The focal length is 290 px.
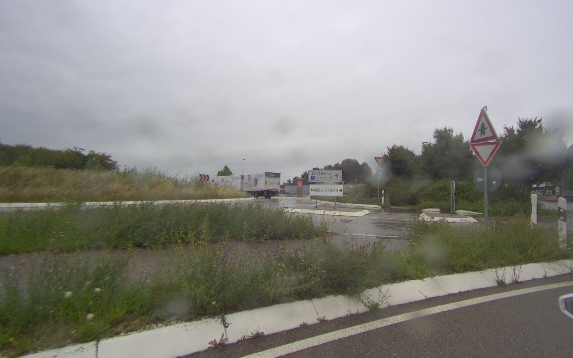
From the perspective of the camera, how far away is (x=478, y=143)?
6551mm

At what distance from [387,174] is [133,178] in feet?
87.0

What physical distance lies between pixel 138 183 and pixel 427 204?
20.4m

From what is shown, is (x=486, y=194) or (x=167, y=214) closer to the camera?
(x=167, y=214)

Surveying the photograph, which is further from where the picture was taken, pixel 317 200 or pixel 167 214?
pixel 317 200

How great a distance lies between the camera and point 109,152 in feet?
115

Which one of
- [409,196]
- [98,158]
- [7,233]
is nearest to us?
[7,233]

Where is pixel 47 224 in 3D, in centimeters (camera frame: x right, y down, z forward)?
(-487, 83, 592)

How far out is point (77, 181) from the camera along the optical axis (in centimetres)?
1917

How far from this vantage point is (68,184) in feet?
54.2

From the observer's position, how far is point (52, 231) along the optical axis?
5.74m

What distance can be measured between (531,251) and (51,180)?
78.1 feet

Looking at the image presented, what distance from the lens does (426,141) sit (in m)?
27.2

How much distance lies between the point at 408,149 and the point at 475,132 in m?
37.6

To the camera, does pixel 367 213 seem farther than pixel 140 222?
Yes

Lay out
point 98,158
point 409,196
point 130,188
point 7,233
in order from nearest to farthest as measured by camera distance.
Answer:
point 7,233
point 130,188
point 409,196
point 98,158

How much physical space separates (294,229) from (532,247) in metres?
4.84

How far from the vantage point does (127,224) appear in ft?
18.9

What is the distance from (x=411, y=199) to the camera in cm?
2592

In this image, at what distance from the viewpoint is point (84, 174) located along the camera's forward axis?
21872 millimetres

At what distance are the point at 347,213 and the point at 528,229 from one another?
8.51 m

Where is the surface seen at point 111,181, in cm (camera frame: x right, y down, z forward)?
(-1266, 3, 2103)

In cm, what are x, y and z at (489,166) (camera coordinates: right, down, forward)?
(1554, -108, 2276)
